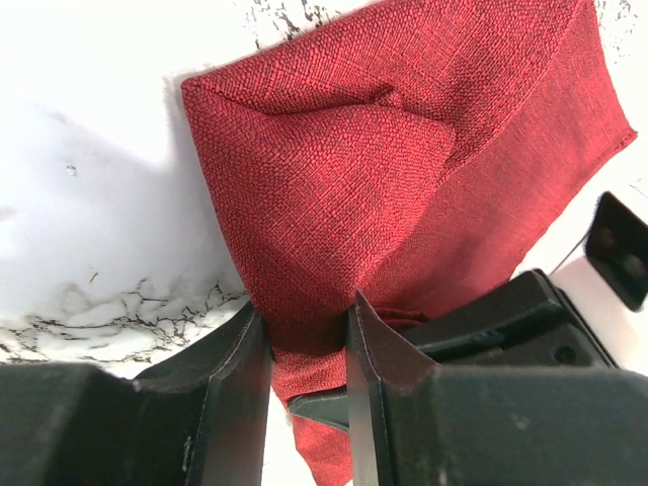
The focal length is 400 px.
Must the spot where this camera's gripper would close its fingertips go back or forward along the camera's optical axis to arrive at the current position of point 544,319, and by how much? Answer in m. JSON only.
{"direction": "forward", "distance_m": 0.028}

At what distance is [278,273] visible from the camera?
120mm

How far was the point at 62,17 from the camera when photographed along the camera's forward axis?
7.0 centimetres

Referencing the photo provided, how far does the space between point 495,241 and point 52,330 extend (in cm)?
20.8

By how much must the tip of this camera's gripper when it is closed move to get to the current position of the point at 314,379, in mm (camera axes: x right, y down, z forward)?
(1, 35, 12)

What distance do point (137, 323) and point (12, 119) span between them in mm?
68

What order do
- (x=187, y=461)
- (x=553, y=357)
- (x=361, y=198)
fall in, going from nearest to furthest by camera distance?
(x=187, y=461) < (x=361, y=198) < (x=553, y=357)

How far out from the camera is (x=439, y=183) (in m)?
0.157

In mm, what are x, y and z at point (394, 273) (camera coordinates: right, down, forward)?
(32, 12, 189)

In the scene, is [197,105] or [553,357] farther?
[553,357]

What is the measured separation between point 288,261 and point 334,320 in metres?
0.032

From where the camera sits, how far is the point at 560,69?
169 mm

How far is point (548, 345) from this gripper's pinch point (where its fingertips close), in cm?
10.1

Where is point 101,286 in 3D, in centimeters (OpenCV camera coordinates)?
(-6.1, 1.0, 10.7)

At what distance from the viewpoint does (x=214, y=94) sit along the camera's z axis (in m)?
0.091

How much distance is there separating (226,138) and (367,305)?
0.063 metres

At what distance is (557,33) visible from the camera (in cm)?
13.3

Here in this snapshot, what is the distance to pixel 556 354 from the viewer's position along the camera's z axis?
0.159m

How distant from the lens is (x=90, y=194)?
9.1 centimetres

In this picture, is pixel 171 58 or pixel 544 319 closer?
pixel 171 58

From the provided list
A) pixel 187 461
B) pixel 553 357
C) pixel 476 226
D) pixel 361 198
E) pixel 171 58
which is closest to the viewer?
pixel 187 461

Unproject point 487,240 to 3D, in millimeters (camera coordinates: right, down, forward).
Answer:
(88, -4, 217)

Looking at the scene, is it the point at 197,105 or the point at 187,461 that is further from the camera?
the point at 197,105

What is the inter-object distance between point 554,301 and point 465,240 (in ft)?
0.165

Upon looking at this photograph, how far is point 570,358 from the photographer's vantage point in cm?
15.6

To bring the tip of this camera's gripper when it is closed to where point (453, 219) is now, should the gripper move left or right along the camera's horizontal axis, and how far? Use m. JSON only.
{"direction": "right", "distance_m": 0.066}

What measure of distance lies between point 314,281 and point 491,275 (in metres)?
0.163
